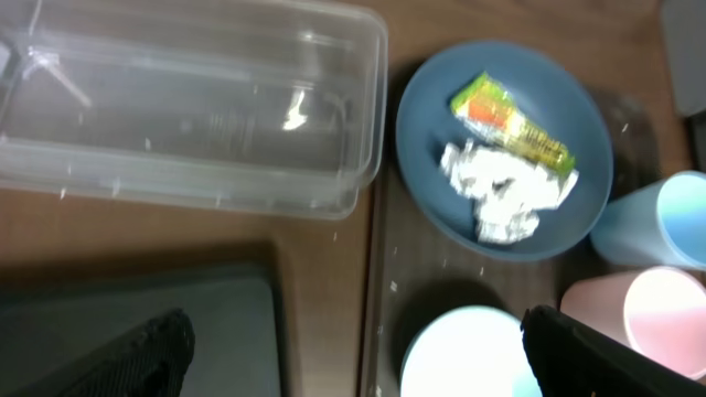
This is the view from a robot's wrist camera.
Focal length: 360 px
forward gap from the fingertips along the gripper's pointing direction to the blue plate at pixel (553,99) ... 11.3 in
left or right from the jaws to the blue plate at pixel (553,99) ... right
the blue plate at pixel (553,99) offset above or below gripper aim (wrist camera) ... up: 0.2 in
